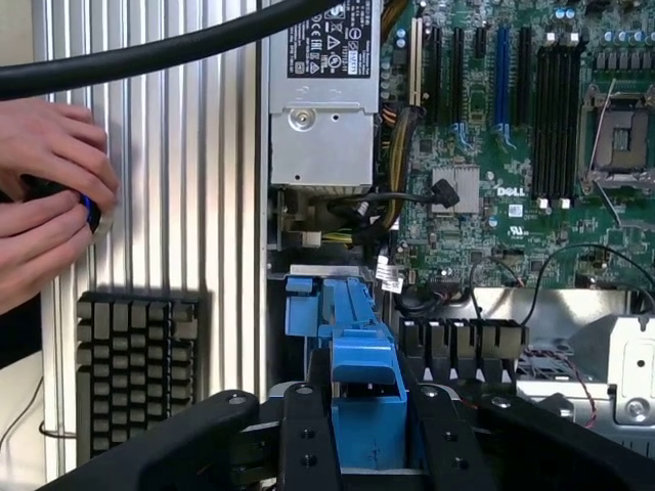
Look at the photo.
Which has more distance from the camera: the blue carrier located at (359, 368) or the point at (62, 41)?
the point at (62, 41)
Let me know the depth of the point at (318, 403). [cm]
It's 10.1 centimeters away.
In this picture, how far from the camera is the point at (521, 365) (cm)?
Looks like 35.3 centimeters.
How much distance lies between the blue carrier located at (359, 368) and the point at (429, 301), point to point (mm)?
The distance is about 292 millimeters.
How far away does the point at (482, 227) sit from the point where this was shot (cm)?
That's 39.1 centimeters.
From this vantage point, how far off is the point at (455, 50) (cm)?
I'd estimate 37.0 centimeters.
